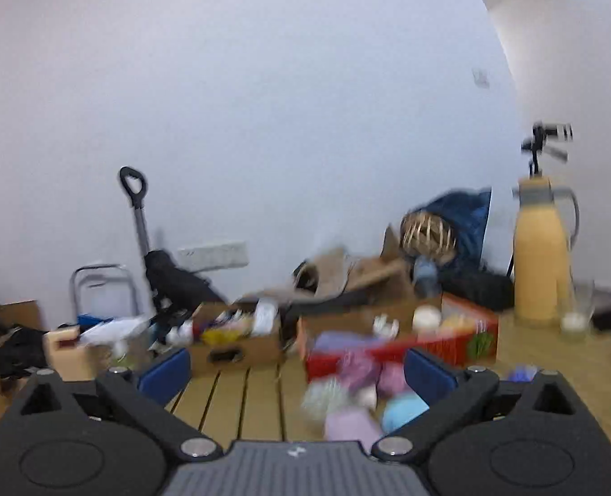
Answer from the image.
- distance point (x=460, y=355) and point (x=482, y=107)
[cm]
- 130.5 cm
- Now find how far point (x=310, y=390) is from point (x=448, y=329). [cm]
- 29.7 cm
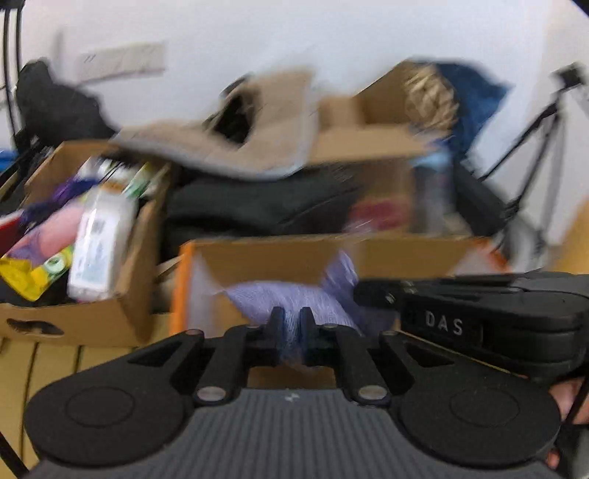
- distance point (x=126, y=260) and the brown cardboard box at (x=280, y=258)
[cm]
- 13.0 cm
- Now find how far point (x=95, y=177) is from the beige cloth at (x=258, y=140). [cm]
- 24.3 cm
